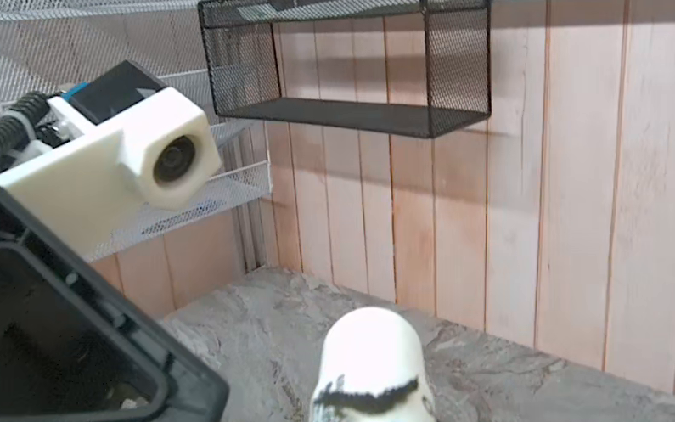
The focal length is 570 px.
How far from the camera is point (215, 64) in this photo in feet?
2.32

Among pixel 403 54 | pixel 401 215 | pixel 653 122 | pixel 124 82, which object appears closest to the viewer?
pixel 124 82

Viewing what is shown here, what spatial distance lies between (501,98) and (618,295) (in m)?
0.23

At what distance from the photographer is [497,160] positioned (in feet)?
2.08

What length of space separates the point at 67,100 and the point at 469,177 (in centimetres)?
52.5

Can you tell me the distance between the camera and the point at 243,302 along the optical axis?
82.3 cm

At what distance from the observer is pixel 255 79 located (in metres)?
0.76

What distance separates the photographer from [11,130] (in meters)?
0.20

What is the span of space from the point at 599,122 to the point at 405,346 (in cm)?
50.8

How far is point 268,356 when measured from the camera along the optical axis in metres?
0.69

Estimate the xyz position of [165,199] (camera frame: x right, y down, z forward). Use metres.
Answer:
(-0.064, -0.004, 0.217)

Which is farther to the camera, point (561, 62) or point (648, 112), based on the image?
point (561, 62)

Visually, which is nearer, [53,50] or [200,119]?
[200,119]

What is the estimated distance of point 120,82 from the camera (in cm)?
21.2

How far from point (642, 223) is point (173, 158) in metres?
0.49

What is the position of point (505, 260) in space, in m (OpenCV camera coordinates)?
(0.197, 0.053, 0.658)

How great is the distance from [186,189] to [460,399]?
0.44 meters

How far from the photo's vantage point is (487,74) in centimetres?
55.7

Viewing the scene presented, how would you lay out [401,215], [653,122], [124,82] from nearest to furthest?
1. [124,82]
2. [653,122]
3. [401,215]

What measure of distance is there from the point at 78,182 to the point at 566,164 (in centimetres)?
50.8

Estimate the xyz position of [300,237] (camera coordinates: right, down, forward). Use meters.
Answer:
(-0.056, 0.036, 0.900)

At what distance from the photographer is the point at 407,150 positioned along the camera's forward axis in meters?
0.72
